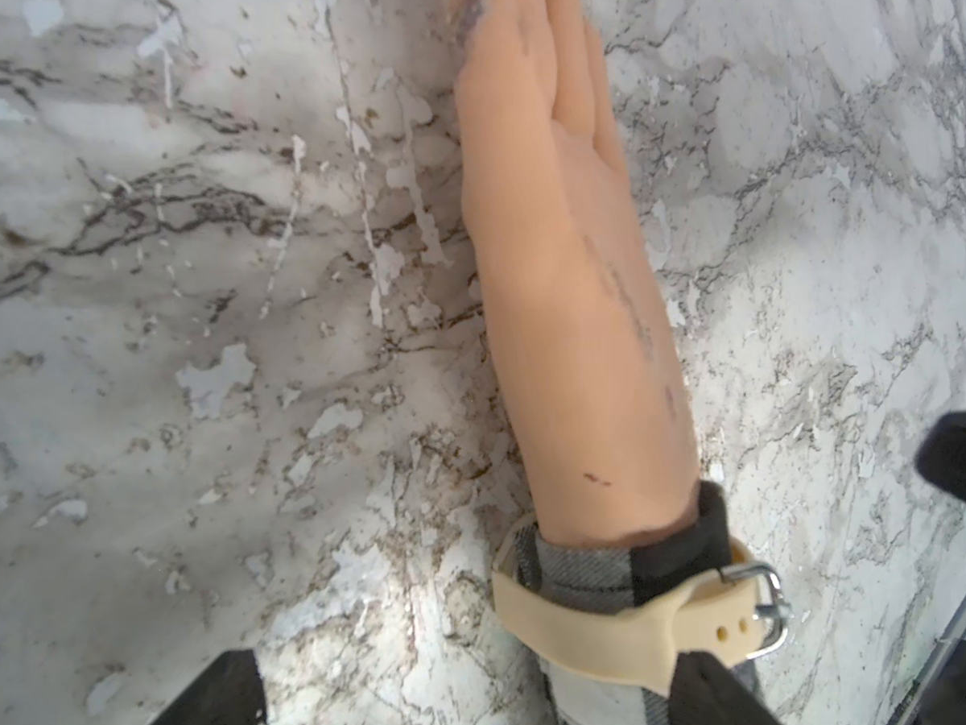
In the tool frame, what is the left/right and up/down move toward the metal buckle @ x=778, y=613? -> The gripper should go 7.8 centimetres right and 2.2 centimetres down.
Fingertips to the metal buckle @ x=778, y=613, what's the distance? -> The gap is 8.7 centimetres.
